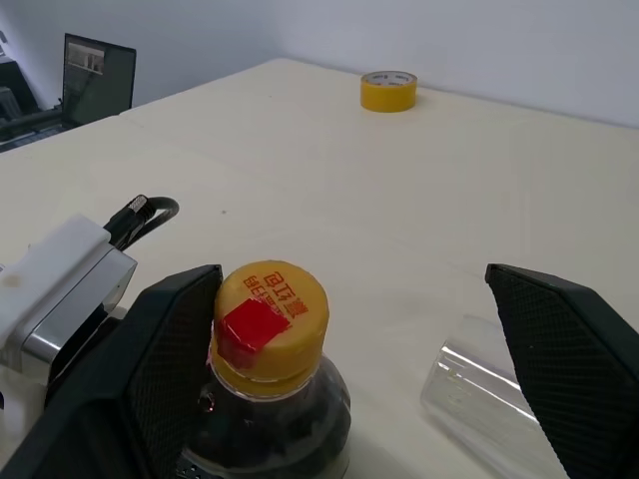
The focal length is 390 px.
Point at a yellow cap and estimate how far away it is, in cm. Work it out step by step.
Position in the image: (272, 317)
Opposite edges: (263, 395), (277, 261)
Size in the image = √((277 - 263)² + (395 - 261)²) = 135 px
Real size ≈ 3.4 cm
Distance = focal length · real size / size in the image = 390 · 3.4 / 135 = 9.8 cm
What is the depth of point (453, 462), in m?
0.217
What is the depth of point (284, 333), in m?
0.090
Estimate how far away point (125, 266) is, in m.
0.122
